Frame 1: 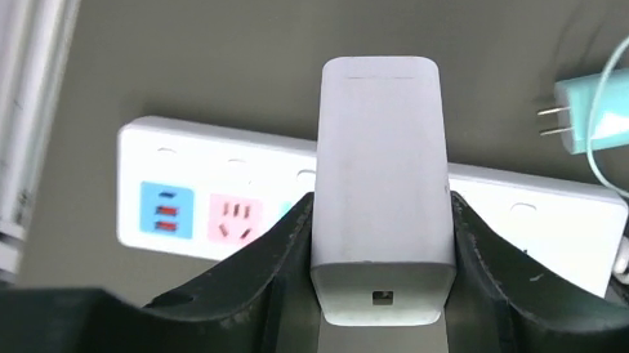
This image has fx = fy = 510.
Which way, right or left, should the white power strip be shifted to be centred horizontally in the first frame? Right
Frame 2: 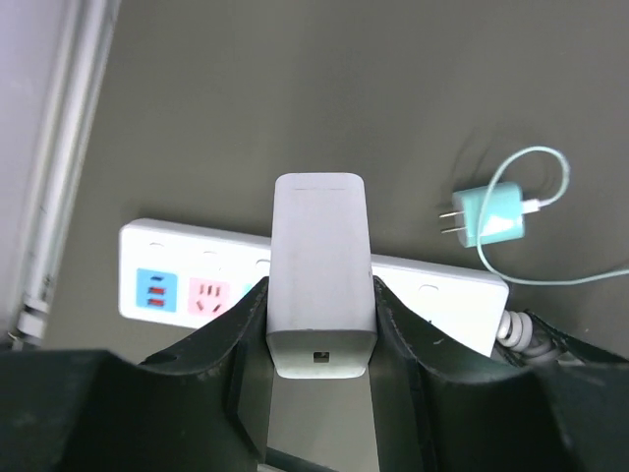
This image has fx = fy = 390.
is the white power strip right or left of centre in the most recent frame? Left
